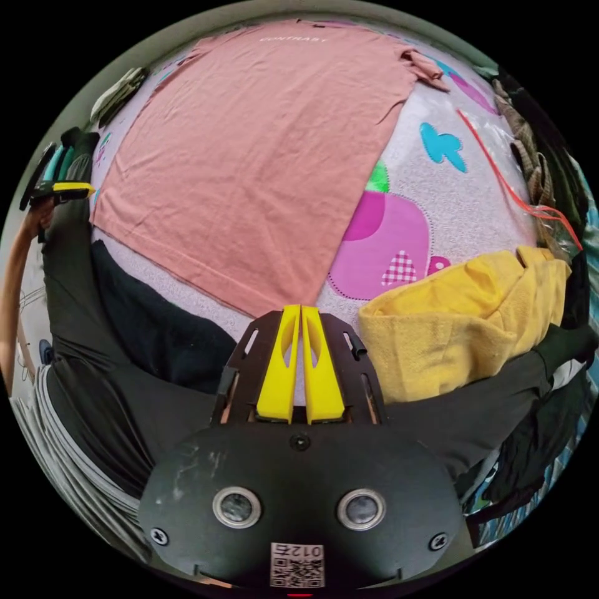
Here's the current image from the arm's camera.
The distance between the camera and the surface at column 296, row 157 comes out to 16.2 cm.
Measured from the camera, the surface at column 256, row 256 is 19.4 cm away.
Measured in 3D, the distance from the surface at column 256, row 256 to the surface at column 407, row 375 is 20.7 cm.
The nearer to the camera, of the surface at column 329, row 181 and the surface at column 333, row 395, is the surface at column 333, row 395.
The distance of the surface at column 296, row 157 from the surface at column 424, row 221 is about 17.2 cm.
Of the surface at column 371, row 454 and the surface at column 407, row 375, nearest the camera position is the surface at column 371, row 454.
